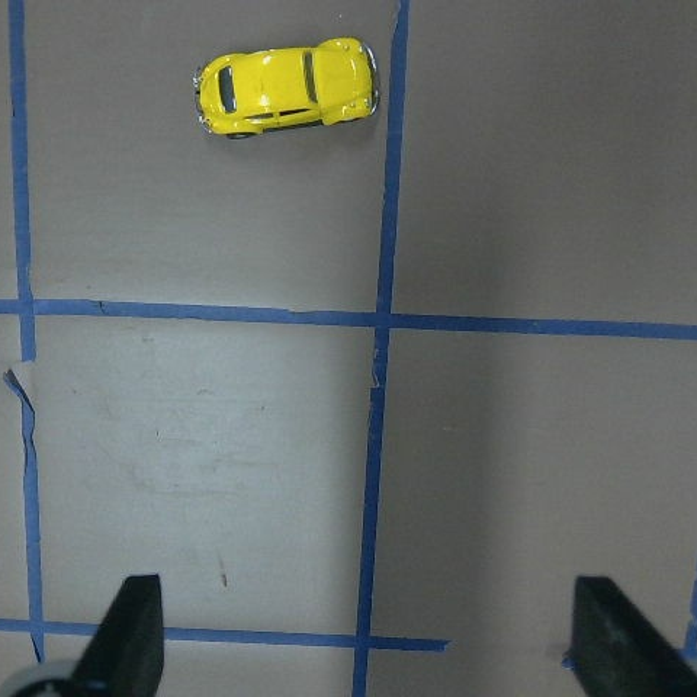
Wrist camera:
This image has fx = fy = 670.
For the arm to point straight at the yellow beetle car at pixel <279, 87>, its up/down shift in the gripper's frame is 18.8 centimeters up.
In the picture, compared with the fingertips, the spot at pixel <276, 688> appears lower.
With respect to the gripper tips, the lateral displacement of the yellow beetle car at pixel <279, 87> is 3.1 centimeters to the left.
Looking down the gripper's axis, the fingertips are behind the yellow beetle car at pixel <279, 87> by 26.1 centimeters.
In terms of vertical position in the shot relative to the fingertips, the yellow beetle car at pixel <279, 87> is further up.
